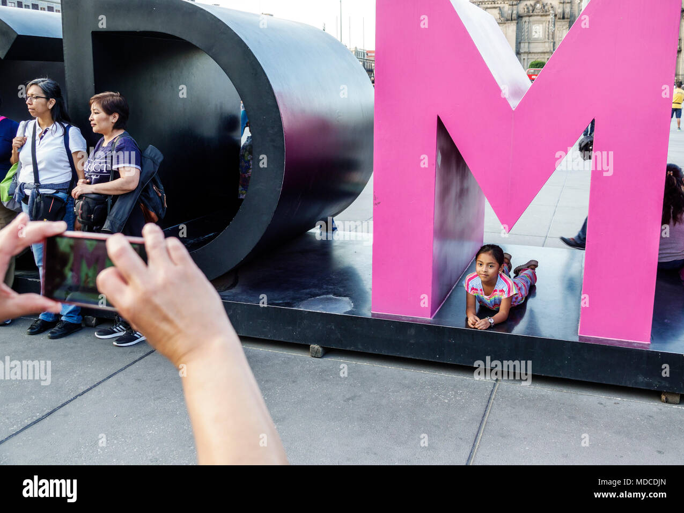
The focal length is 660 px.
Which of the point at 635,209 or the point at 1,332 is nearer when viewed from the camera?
the point at 635,209

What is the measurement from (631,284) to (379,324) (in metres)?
1.57

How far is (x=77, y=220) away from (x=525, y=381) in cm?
324

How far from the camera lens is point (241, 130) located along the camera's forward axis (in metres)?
8.47

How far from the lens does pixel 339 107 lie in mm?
5684

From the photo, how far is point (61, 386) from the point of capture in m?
4.08

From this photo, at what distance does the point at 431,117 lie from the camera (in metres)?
4.19

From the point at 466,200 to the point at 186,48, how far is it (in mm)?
3153

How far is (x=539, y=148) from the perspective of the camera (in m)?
4.04

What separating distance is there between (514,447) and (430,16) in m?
2.59

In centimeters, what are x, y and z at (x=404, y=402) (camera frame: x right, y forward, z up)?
(36, 384, -85)

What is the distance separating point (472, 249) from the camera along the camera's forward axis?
20.3ft

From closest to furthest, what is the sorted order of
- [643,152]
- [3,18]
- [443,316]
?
[643,152], [443,316], [3,18]

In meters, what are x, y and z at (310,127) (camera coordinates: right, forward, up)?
(-0.24, 4.95, 0.97)

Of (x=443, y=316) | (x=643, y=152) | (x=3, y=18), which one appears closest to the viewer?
(x=643, y=152)

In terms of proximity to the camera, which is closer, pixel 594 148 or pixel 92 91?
pixel 594 148

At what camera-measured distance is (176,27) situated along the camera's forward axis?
4637mm

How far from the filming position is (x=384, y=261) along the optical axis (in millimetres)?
4499

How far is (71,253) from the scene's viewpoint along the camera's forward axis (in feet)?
3.43

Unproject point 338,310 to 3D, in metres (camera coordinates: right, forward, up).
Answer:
(-0.02, 4.54, -0.37)

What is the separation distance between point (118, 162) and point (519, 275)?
10.0ft

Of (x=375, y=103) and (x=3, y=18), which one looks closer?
(x=375, y=103)

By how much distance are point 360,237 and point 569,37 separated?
345cm
